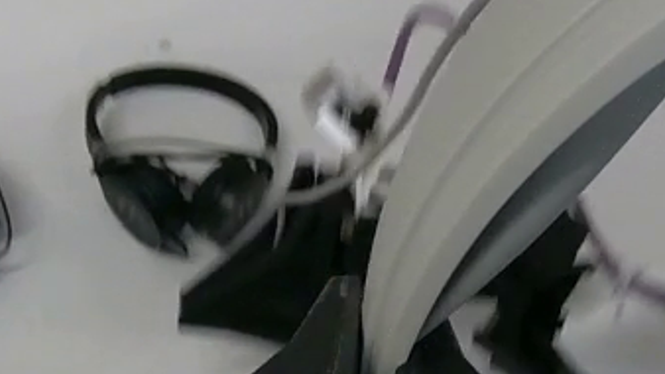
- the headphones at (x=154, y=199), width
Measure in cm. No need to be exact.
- Roughly 13cm.
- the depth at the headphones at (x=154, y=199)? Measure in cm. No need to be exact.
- That's 58cm.
